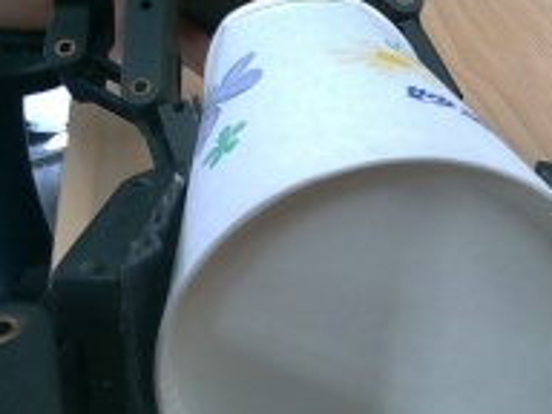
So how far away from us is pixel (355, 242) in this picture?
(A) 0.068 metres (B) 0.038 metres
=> A
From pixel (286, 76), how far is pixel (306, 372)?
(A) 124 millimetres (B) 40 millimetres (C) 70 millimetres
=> B
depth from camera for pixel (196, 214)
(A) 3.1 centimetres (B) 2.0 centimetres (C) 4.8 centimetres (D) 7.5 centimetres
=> D
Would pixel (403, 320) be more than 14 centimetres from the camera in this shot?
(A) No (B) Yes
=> A
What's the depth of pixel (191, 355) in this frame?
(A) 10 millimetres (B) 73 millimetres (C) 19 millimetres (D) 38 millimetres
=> B
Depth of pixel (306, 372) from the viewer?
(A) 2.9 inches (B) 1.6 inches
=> A
